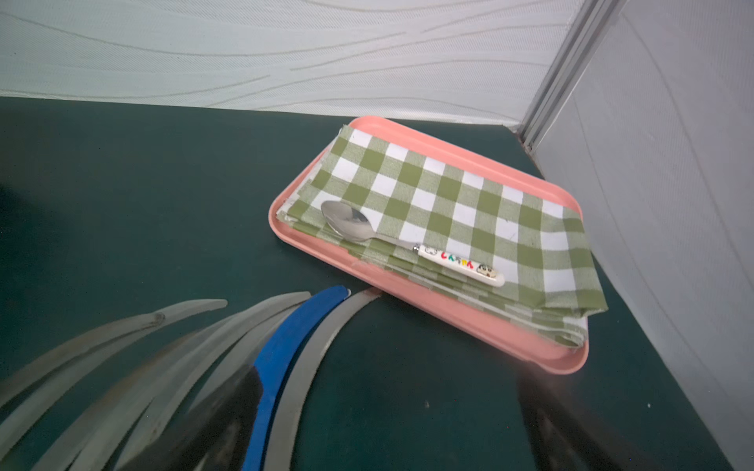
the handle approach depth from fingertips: 0.142 m
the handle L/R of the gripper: right
